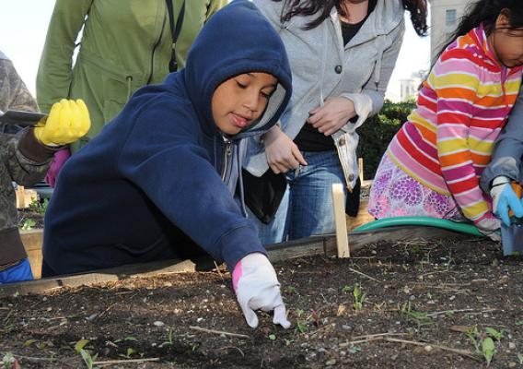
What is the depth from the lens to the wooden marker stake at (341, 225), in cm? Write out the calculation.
Edge pixels: (337, 183), (343, 258)
Real size across the view: about 17.1 cm
Size in pixels = sqrt((343 - 337)^2 + (258 - 183)^2) = 75 px
Focal length: about 1330 px
Distance = focal length * real size / size in pixels = 1330 * 17.1 / 75 = 303.2 cm
